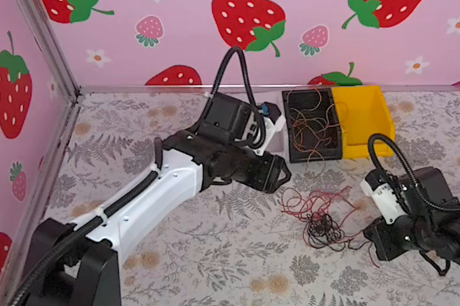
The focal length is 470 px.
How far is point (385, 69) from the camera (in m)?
1.234
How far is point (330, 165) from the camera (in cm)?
107.4
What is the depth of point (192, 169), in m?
0.601
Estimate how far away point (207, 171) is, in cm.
63.2
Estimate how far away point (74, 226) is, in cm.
48.7
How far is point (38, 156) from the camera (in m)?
1.132
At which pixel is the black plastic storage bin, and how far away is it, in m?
(325, 120), 1.098 m
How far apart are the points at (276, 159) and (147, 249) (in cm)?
37.2
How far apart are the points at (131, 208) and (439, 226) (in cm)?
43.0
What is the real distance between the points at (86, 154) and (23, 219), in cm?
19.5
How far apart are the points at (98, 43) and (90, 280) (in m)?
0.833
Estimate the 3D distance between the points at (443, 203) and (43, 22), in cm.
94.7
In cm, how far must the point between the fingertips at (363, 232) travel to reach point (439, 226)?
22.0
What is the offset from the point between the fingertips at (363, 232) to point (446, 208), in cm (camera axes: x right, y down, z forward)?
8.1, -7.7, -19.6
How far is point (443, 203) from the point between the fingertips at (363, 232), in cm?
22.7
